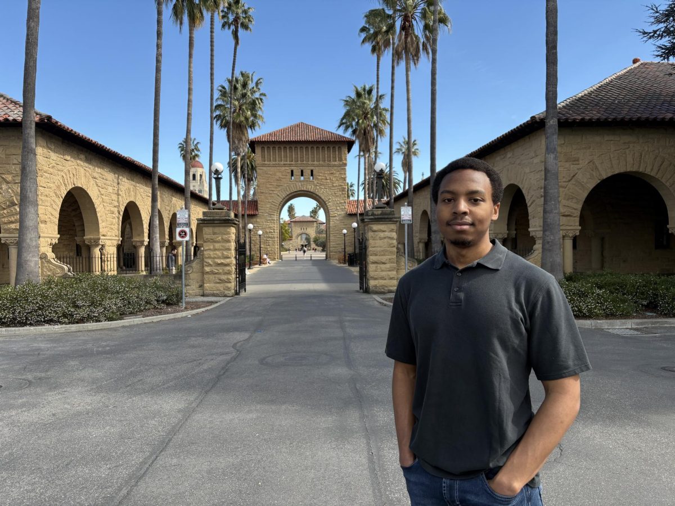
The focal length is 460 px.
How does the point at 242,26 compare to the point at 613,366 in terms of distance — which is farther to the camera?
the point at 242,26

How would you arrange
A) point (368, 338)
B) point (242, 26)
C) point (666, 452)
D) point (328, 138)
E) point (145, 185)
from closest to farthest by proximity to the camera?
point (666, 452)
point (368, 338)
point (145, 185)
point (242, 26)
point (328, 138)

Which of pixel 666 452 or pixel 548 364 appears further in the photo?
pixel 666 452

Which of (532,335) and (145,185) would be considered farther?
(145,185)

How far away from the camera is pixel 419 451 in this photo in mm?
1630

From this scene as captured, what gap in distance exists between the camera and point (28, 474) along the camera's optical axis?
3.46 metres

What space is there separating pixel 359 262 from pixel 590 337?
33.0 ft

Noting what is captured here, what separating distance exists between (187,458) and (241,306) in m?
10.5

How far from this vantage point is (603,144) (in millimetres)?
15141

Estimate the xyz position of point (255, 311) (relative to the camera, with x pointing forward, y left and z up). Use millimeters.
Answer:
(12617, 2244, -1612)

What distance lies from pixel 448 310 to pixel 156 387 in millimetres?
5043

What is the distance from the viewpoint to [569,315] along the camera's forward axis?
1.51 metres

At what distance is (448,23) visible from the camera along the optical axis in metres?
23.8

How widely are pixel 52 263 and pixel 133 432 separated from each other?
1320cm

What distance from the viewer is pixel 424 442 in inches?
63.7

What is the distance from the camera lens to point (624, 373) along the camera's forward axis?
6078 millimetres

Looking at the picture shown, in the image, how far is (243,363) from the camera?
6.78 m

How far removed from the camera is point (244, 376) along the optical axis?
6.08 meters

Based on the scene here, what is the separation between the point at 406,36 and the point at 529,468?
27.8 meters

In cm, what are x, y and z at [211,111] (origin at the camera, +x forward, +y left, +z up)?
(2819, 774, 870)

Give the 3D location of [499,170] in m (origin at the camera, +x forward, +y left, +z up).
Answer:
(19.23, -6.76, 3.47)

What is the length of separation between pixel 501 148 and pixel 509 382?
1862 centimetres

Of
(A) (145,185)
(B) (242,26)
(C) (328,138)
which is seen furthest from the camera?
(C) (328,138)
